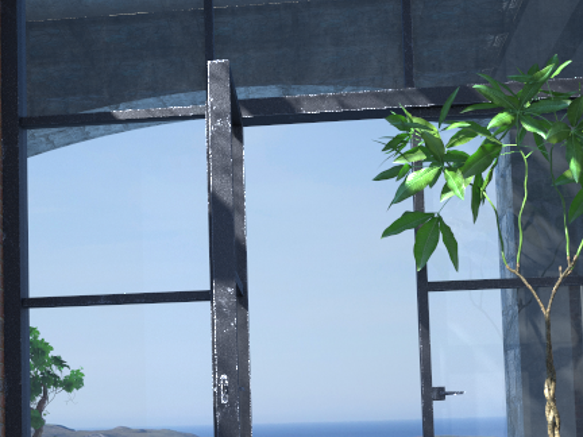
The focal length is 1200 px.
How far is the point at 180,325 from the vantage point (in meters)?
5.20

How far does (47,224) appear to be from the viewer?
5.30 m

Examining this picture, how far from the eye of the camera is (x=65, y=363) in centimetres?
518

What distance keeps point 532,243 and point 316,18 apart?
53.6 inches

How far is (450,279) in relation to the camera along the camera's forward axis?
521 cm

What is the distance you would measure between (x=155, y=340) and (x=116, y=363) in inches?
7.9

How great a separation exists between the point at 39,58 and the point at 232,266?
1.67 meters

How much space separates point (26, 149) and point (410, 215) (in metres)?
1.74

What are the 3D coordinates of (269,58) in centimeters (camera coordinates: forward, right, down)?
(542, -11, -70)

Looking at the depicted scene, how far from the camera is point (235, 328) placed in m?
4.35

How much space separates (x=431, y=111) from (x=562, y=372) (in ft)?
4.07

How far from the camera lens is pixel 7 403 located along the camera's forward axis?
16.6 ft

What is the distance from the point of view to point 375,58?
541 cm

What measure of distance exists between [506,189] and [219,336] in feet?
5.22

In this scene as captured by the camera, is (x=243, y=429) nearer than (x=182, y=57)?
Yes

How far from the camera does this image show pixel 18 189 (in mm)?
5256

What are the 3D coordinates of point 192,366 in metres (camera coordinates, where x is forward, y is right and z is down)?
(5.16, -0.43, 0.64)

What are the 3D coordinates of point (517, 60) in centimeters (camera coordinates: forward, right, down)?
(539, 96, -67)

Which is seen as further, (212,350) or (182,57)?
(182,57)

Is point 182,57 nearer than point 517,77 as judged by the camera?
No

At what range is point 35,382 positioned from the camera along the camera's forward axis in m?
5.17

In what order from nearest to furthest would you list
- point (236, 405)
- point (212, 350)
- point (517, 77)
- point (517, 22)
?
point (236, 405) < point (517, 77) < point (212, 350) < point (517, 22)

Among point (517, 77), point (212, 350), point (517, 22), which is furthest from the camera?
point (517, 22)
